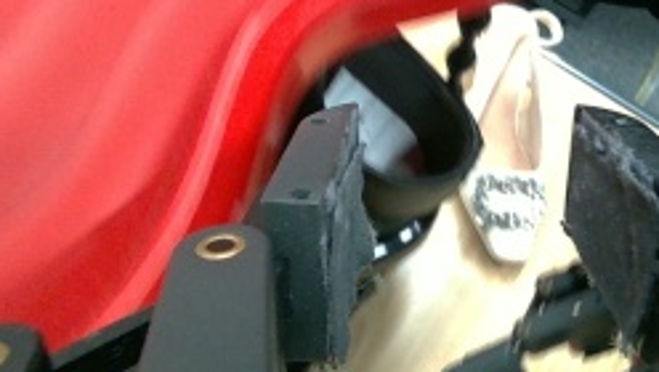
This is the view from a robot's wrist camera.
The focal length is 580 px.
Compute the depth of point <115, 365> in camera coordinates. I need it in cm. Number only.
7.3
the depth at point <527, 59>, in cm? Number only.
49.1
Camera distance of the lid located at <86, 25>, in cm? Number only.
14.9
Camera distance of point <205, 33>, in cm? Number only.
15.5
